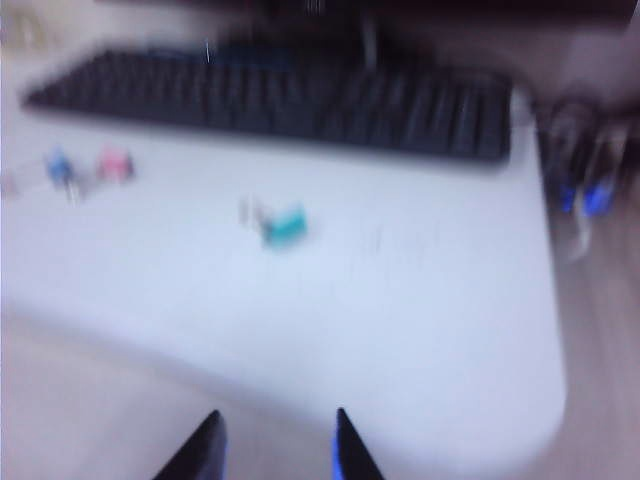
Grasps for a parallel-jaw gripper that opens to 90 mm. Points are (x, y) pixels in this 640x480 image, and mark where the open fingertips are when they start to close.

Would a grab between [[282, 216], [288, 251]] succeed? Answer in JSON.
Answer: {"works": true}

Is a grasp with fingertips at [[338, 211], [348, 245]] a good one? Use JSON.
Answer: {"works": false, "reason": "misses"}

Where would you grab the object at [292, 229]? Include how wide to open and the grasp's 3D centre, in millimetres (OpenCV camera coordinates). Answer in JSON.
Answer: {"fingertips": [[286, 207], [286, 263]], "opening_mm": 58, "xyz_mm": [-24, -3, 272]}

